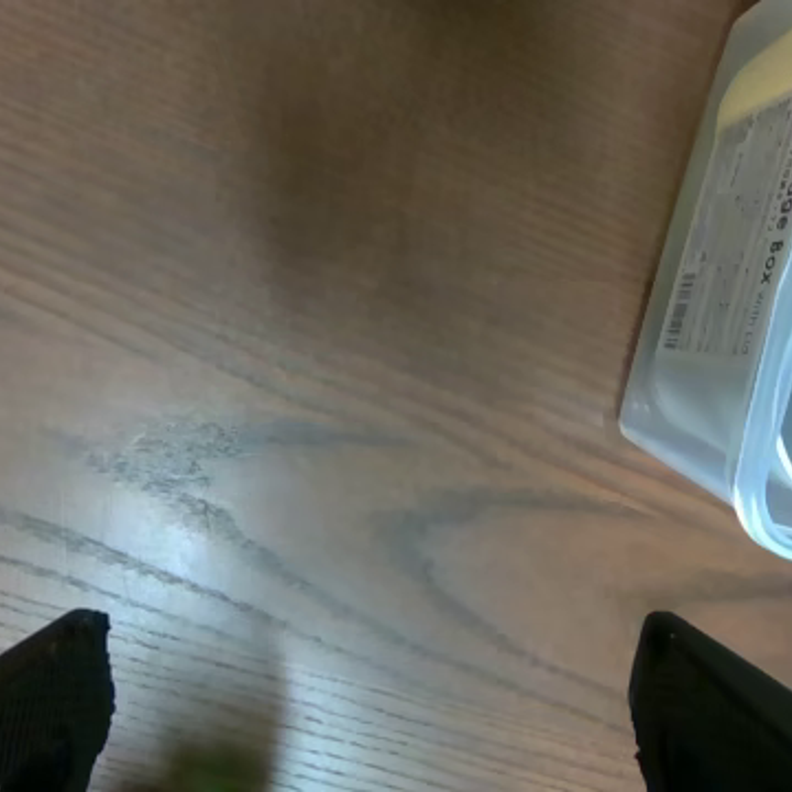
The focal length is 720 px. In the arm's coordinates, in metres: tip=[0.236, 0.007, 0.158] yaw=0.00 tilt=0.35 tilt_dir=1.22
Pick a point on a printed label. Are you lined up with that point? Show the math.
Printed label: at (764, 152)
Going straight down, the gripper lands at: (301, 430)
Error right in the picture: about 0.129 m
Error up in the picture: about 0.090 m
Picture right, in the arm's axes = (cos(yaw), sin(yaw)) = (cos(0.00), sin(0.00)) = (1.000, 0.000)
Picture up, in the arm's axes = (-sin(yaw), cos(yaw)) = (0.000, 1.000)
Move = error right * picture right + error up * picture up = 0.129 * (1.000, 0.000) + 0.090 * (0.000, 1.000) = (0.129, 0.090) m
New position = tip + move = (0.236, 0.007) + (0.129, 0.090) = (0.365, 0.097) m
Distance to move = sqrt(0.129^2 + 0.090^2) = 0.157 m
Lined up (within 0.02 m)? 0.157 >= 0.02, so no
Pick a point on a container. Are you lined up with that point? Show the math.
Container: at (760, 234)
Going straight down, the gripper lands at: (301, 430)
Error right in the picture: about 0.121 m
Error up in the picture: about 0.066 m
Picture right, in the arm's axes = (cos(yaw), sin(yaw)) = (cos(0.00), sin(0.00)) = (1.000, 0.000)
Picture up, in the arm's axes = (-sin(yaw), cos(yaw)) = (0.000, 1.000)
Move = error right * picture right + error up * picture up = 0.121 * (1.000, 0.000) + 0.066 * (0.000, 1.000) = (0.121, 0.066) m
New position = tip + move = (0.236, 0.007) + (0.121, 0.066) = (0.357, 0.073) m
Distance to move = sqrt(0.121^2 + 0.066^2) = 0.138 m
Lined up (within 0.02 m)? 0.138 >= 0.02, so no
